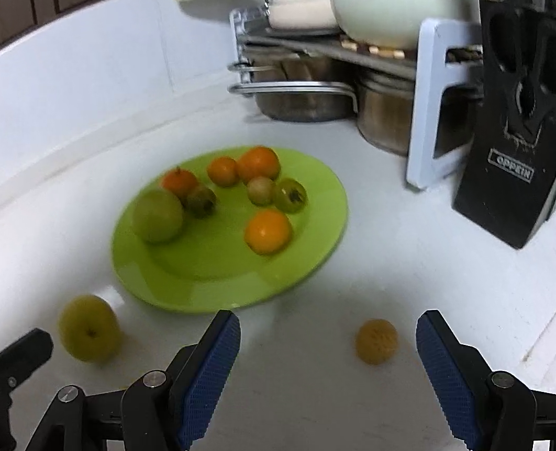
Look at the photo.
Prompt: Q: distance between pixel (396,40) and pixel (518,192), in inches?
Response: 6.8 inches.

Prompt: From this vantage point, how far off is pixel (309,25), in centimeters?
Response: 35.8 centimeters.

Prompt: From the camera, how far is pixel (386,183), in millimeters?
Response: 319 millimeters.

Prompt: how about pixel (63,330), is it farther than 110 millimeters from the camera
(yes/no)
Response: Yes.

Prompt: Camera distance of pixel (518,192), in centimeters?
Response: 20.5 centimeters.

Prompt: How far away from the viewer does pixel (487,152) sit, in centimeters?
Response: 22.1 centimeters.

